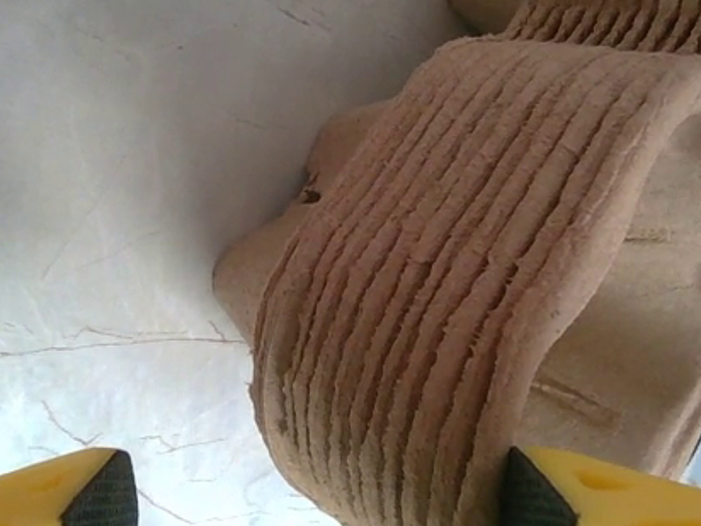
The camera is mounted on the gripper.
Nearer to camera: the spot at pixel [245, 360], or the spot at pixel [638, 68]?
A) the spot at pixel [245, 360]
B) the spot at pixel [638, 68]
B)
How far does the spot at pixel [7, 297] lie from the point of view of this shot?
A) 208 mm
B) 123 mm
B)
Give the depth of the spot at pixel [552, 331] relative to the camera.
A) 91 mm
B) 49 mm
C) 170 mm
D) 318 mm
A)
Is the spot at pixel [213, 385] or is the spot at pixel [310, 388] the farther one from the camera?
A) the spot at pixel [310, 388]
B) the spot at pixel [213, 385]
B)
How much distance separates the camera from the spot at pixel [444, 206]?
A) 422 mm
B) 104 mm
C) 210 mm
B)
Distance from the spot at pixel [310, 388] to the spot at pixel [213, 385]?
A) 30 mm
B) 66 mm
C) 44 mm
B)
